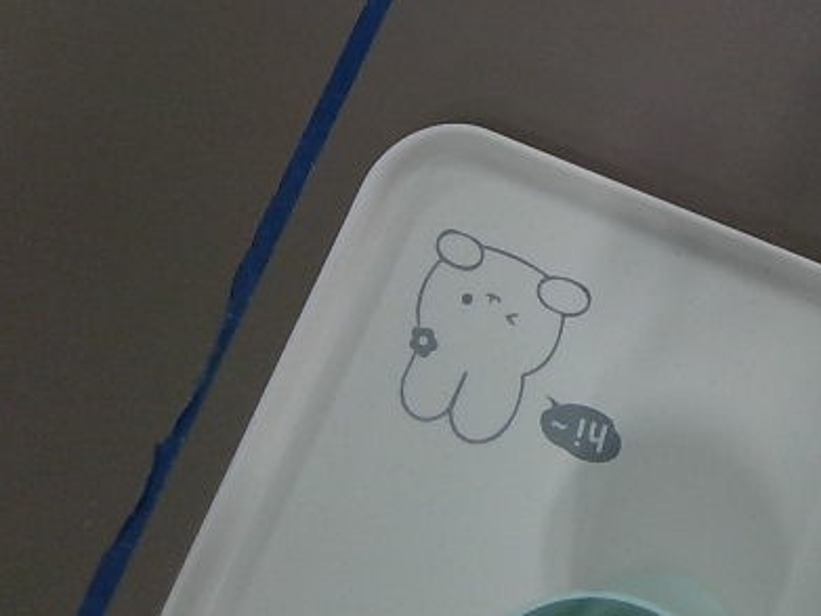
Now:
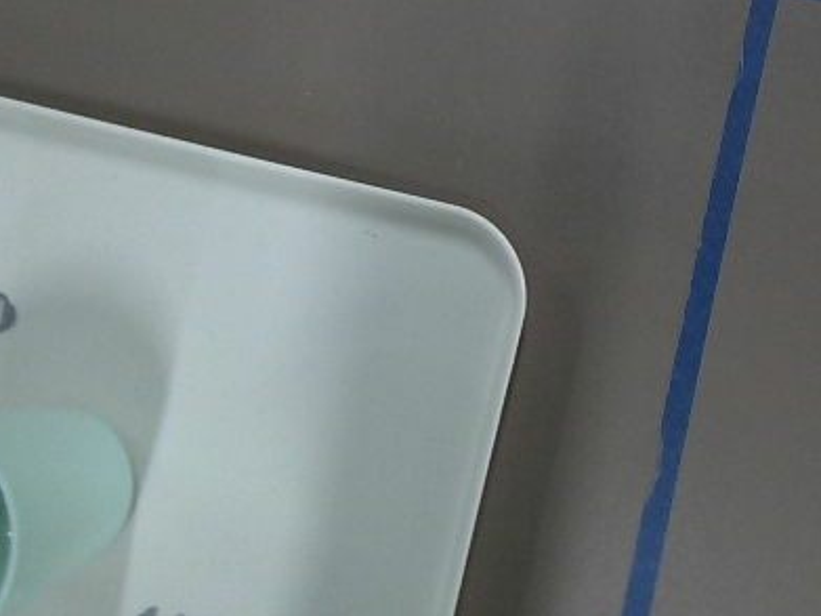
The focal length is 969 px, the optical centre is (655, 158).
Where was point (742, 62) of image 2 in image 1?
out of view
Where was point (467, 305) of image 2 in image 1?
out of view
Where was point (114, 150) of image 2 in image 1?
[753, 272]
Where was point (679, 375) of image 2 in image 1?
out of view
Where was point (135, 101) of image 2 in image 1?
[775, 218]
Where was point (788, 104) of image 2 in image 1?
out of view
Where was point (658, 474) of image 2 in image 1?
out of view
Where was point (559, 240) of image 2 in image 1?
out of view
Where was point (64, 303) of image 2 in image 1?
[677, 442]
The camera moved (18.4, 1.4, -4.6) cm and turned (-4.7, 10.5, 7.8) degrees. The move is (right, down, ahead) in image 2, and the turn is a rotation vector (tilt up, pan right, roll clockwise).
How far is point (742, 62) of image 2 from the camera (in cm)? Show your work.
Same point in image 1: out of view, so can't triangulate
Depth by eye ≈ 37.9 cm
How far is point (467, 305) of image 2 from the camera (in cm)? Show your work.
Same point in image 1: out of view, so can't triangulate
Depth by eye ≈ 36.3 cm
